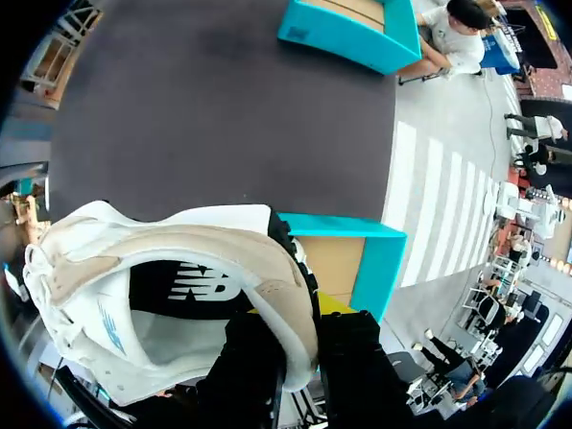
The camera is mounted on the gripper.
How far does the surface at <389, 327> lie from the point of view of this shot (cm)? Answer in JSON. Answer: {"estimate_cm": 182.1}
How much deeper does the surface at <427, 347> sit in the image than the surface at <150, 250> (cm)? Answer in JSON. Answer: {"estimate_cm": 229.0}
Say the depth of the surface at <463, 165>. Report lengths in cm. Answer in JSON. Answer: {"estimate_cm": 157.3}
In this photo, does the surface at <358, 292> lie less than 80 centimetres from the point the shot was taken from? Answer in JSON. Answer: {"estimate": true}
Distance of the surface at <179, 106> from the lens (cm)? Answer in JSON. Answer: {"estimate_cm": 33.0}
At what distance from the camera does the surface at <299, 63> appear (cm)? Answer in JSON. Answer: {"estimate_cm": 36.1}
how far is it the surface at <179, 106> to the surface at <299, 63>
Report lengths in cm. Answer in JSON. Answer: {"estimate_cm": 27.3}
